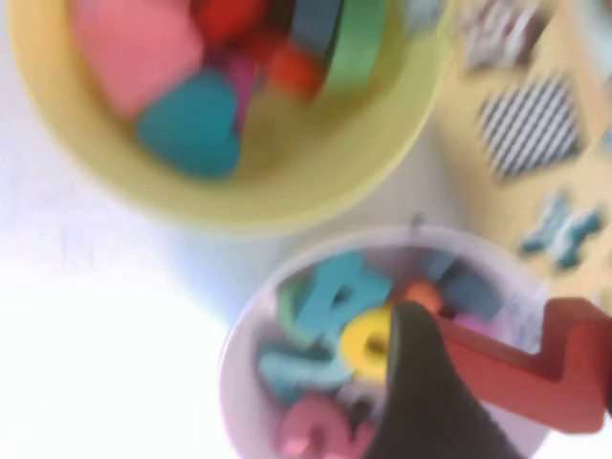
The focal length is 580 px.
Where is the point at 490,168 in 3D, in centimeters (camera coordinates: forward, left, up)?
(21.1, -6.9, 2.4)

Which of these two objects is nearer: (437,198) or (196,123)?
(196,123)

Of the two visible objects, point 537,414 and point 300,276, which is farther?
point 300,276

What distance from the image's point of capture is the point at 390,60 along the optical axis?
7.11 inches

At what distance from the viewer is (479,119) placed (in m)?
0.20

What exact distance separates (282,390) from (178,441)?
0.173 feet

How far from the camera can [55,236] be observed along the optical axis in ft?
0.69

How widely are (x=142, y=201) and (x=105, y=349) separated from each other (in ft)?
0.27

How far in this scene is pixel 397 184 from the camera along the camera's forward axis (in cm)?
21.1

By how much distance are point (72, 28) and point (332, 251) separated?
104mm

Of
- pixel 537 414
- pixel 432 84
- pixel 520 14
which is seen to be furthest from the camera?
pixel 520 14

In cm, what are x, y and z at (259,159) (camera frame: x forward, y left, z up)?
(19.5, 1.3, 2.6)

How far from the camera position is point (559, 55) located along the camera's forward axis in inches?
7.85

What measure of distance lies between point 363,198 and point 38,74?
11.3 cm

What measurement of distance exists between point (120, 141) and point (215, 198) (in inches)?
1.33

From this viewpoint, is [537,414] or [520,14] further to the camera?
[520,14]

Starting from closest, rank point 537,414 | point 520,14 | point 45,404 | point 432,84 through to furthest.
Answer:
point 537,414
point 432,84
point 520,14
point 45,404

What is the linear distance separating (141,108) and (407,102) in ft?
0.26

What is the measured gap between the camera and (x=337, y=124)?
0.19m

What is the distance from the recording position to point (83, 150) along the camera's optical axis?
0.17 metres

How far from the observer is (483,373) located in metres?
0.12

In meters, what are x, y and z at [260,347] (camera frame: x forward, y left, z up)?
(0.220, 0.014, -0.043)

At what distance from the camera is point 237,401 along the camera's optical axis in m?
0.20
